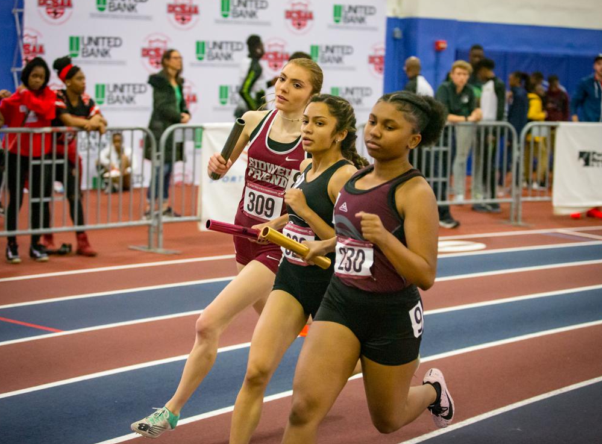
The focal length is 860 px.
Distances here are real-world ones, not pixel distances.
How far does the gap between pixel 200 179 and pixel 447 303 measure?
3.55 meters

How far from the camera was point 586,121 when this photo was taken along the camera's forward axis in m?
15.3

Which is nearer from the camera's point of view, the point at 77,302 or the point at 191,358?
the point at 191,358

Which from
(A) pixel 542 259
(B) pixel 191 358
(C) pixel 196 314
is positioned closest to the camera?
(B) pixel 191 358

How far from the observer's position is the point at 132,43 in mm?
15528

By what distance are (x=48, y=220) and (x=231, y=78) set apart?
25.2 ft

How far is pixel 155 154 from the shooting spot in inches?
410

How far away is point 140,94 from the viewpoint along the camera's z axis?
15733 millimetres

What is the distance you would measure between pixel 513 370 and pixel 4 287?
196 inches

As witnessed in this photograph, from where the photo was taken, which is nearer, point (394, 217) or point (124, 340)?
point (394, 217)

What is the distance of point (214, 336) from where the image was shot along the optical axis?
474cm

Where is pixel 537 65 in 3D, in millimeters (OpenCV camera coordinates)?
(5963, -3930, 21606)

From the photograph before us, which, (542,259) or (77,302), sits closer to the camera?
(77,302)

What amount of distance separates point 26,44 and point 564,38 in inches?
533

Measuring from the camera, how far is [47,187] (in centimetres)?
972

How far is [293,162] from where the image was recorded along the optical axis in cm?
514

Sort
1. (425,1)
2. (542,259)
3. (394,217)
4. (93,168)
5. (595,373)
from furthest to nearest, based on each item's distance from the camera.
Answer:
(425,1) > (93,168) > (542,259) > (595,373) > (394,217)

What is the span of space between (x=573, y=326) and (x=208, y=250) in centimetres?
480

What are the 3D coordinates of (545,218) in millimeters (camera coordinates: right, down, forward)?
(4101, -61, 14426)

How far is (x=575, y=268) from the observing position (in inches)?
408

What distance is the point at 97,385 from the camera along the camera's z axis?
229 inches

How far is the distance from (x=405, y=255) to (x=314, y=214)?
2.72 feet

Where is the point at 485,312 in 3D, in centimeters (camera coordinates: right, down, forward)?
(175, 86, 811)
